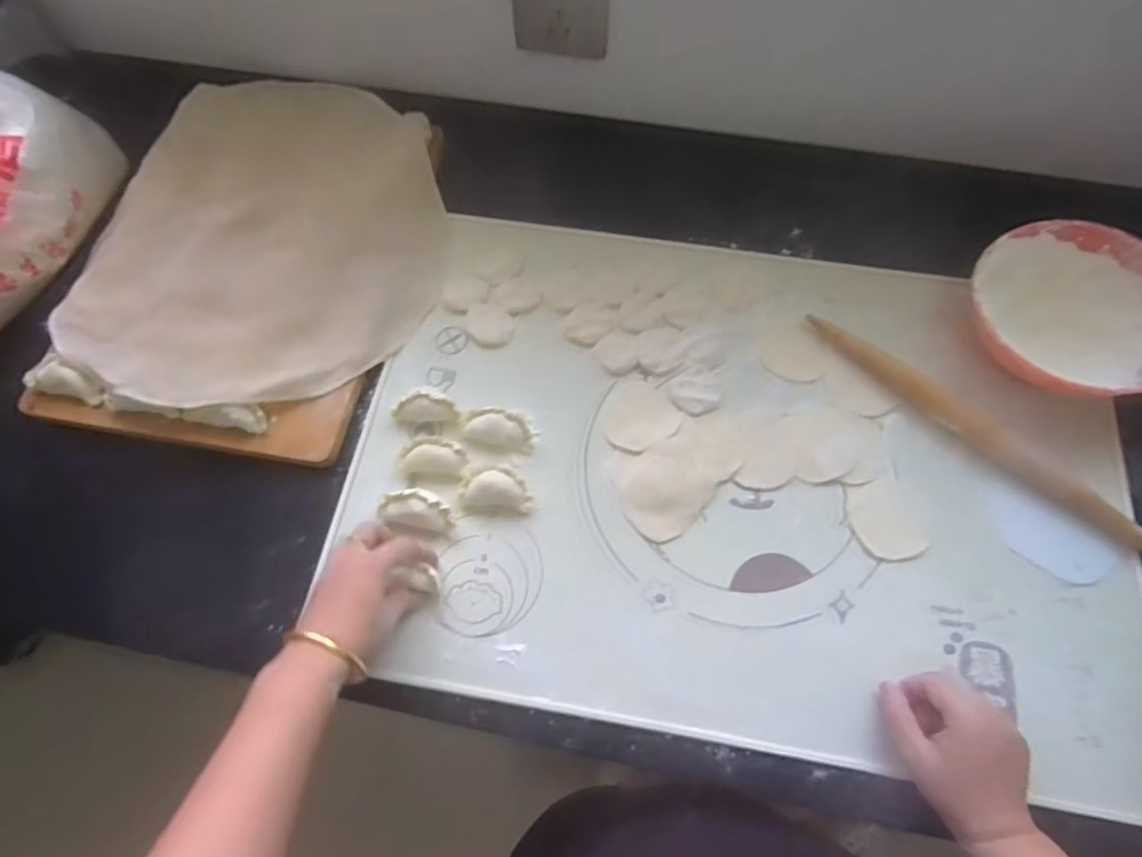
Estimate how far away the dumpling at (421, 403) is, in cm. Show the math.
Edges: (392, 413), (458, 409)
Real size ≈ 5.9 cm
Apparent size = √((458 − 392)² + (413 − 409)²) = 66 px
Focal length ≈ 630 px
Distance = focal length × real size ÷ apparent size = 630 × 5.9 ÷ 66 = 56.3 cm
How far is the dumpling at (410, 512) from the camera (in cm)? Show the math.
Edges: (377, 509), (453, 524)
Real size ≈ 6.4 cm
Apparent size = √((453 − 377)² + (524 − 509)²) = 77 px
Distance = focal length × real size ÷ apparent size = 630 × 6.4 ÷ 77 = 52.4 cm
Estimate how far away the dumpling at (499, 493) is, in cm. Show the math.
Edges: (457, 500), (532, 500)
Real size ≈ 6.2 cm
Apparent size = 532 − 457 = 75 px
Distance = focal length × real size ÷ apparent size = 630 × 6.2 ÷ 75 = 52.1 cm
